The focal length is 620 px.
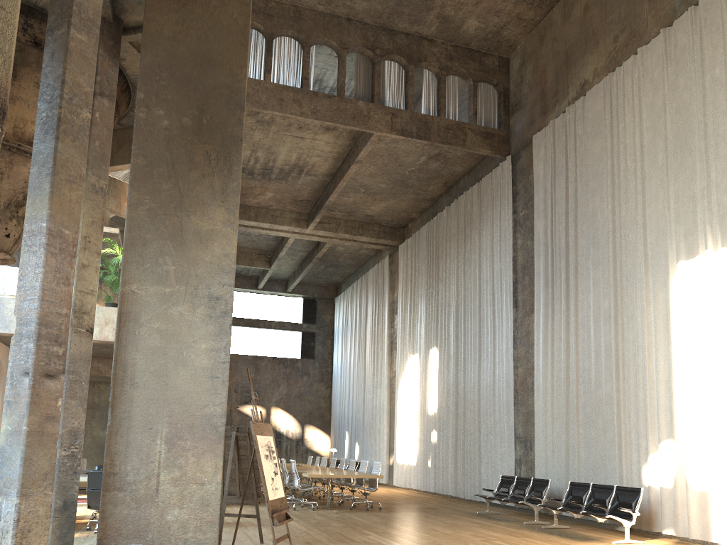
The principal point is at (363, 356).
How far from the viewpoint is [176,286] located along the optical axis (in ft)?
20.4

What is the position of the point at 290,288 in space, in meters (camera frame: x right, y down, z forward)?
(-3.49, -3.28, 29.93)

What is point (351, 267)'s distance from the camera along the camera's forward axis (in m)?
28.0

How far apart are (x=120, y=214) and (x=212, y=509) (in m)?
8.19

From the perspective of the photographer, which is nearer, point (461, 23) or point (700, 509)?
point (700, 509)

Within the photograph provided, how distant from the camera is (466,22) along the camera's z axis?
593 inches

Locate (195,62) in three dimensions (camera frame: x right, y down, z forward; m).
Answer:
(-1.77, -3.12, 6.59)

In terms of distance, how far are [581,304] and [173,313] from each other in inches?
350

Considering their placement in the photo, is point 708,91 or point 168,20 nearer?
point 168,20

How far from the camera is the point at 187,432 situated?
239 inches

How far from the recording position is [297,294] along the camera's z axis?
101 ft

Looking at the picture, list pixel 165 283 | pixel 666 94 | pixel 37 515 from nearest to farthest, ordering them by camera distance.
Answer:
pixel 37 515
pixel 165 283
pixel 666 94

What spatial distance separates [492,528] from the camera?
35.5ft

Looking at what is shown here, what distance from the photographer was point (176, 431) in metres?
6.05

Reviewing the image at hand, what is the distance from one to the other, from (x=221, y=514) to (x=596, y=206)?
9174 millimetres

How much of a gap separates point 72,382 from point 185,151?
9.17 ft

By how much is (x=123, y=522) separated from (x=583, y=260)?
33.1 feet

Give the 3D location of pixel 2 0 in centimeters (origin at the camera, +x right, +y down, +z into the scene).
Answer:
(-161, -159, 278)

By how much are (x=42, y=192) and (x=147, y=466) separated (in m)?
2.61

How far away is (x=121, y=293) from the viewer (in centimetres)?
606

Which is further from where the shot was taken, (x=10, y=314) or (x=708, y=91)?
(x=10, y=314)

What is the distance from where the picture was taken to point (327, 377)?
1225 inches

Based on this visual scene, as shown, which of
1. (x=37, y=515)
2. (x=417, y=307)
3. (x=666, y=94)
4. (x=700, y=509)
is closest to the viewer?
(x=37, y=515)
